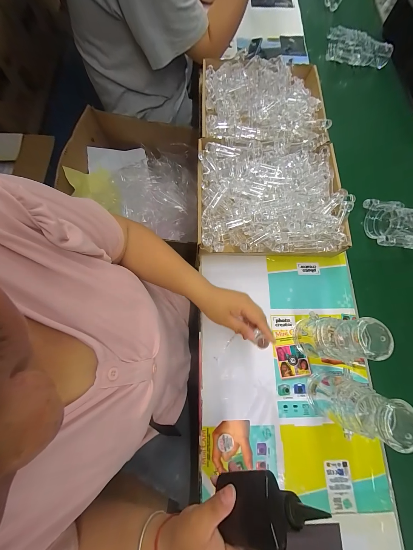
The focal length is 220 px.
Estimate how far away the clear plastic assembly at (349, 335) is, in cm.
37.2
